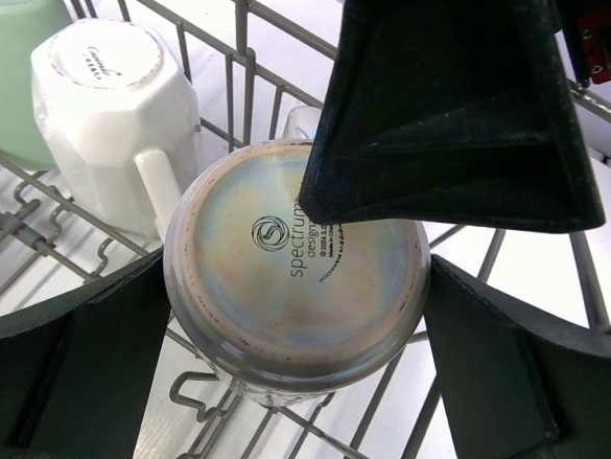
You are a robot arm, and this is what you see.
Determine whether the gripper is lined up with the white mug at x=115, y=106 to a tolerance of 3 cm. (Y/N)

N.

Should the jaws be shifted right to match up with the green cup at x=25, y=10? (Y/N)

N.

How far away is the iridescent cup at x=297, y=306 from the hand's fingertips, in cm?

3.3 cm.

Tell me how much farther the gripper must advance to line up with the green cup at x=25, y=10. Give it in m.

0.126 m.

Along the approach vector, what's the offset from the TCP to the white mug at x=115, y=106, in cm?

6.6 cm.

